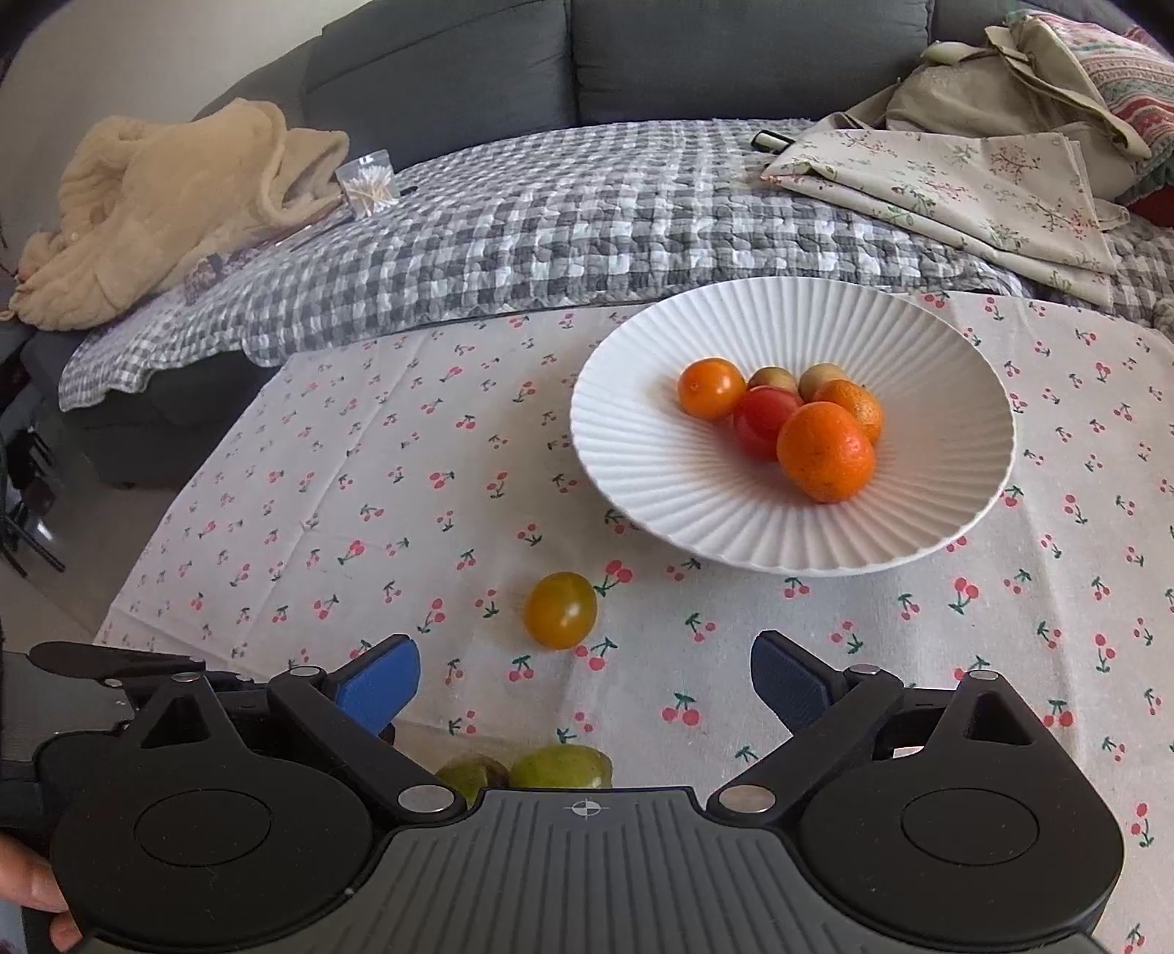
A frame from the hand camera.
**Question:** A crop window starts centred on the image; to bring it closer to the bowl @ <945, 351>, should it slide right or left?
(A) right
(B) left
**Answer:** A

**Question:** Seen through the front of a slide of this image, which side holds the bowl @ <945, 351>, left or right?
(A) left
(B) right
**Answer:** B

